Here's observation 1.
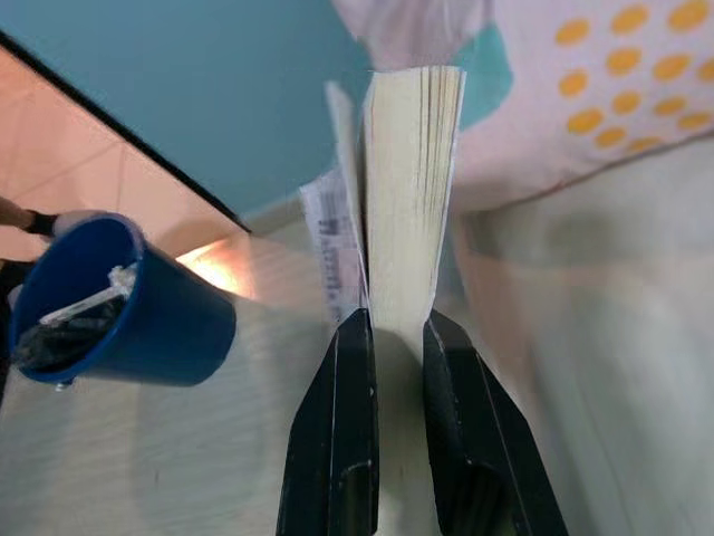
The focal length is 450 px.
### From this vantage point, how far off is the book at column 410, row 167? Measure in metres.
About 0.099m.

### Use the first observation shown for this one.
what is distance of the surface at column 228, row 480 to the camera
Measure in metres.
About 0.824m.

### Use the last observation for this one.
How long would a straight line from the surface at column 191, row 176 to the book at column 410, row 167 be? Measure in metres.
About 0.834m.

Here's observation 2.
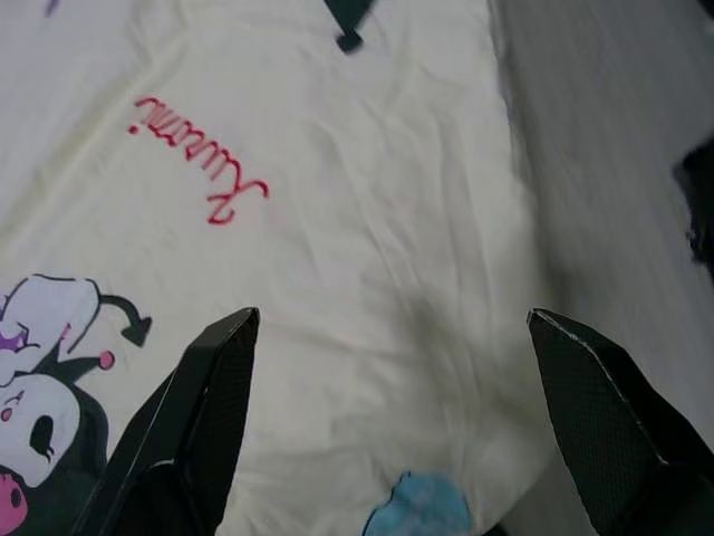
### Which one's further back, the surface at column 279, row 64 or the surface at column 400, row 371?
The surface at column 279, row 64.

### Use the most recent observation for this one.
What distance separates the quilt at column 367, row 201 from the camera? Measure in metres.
About 0.241m.

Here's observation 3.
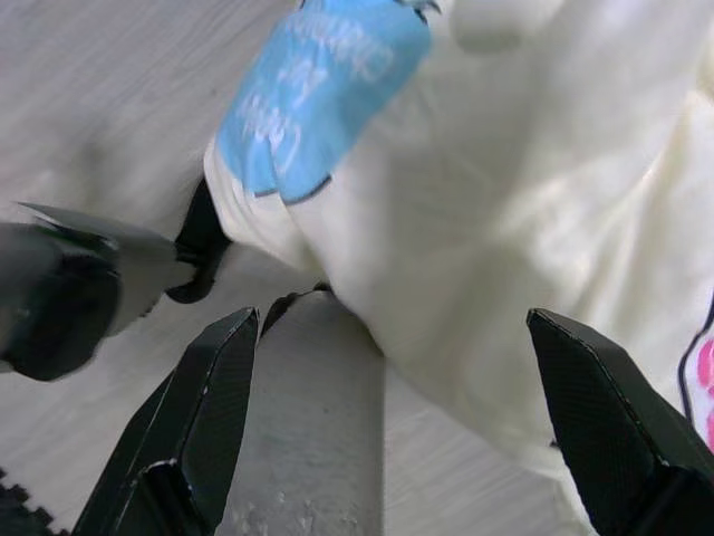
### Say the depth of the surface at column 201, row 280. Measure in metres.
About 0.569m.

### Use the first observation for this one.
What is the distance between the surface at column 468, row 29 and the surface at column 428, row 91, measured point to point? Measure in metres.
About 0.259m.

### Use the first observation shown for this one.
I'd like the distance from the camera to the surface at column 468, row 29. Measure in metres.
About 0.313m.

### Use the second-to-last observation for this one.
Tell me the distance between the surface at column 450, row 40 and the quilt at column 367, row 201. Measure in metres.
About 0.118m.

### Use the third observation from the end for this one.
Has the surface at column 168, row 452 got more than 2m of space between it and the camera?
Nope.

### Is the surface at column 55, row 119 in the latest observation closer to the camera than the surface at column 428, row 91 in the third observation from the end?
Nope.

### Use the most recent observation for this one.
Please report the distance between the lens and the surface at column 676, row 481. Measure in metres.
About 0.066m.

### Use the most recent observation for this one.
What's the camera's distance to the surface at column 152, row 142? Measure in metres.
About 0.562m.

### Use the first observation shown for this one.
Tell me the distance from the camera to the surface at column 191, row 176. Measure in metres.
About 0.852m.

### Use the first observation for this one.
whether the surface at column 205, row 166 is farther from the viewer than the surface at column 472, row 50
Yep.

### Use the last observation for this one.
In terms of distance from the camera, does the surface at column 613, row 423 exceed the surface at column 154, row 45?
Nope.

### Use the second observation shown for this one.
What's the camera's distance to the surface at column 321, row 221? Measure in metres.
About 0.240m.

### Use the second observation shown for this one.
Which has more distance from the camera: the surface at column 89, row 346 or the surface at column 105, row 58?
The surface at column 105, row 58.

